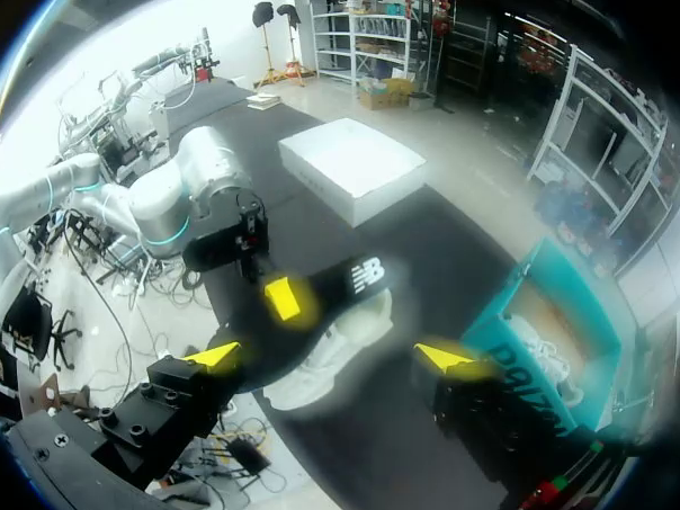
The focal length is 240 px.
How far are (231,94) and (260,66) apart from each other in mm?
3094

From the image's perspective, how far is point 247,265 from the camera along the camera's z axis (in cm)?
27.4

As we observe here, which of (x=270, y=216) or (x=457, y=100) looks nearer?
(x=270, y=216)

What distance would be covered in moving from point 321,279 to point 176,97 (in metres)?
3.523

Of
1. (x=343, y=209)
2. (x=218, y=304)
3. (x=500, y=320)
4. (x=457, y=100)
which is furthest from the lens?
(x=457, y=100)

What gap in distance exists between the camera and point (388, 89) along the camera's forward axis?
8.324ft

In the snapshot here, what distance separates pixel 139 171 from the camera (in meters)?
2.017

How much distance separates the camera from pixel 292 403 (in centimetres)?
33.9

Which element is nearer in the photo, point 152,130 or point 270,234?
point 270,234

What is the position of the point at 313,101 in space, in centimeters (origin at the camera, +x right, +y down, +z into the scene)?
(-37.2, -229.7, 302.3)

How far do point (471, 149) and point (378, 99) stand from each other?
52.72 inches

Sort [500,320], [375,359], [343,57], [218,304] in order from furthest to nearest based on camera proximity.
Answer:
[343,57]
[218,304]
[375,359]
[500,320]

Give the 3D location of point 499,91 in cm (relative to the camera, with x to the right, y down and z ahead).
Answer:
(323.9, -329.6, 311.4)

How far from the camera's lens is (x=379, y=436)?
1.113 ft

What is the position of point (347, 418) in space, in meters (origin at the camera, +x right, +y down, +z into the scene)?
(0.016, 0.298, 0.362)

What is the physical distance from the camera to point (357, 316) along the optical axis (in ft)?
1.327

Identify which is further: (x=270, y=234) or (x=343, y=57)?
(x=343, y=57)

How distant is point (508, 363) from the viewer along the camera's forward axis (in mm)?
313

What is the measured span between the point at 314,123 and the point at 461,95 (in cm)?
443.4

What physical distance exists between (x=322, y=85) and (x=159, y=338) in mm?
4474

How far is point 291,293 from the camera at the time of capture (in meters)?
0.241

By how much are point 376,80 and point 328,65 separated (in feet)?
8.031

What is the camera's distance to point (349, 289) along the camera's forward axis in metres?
0.272
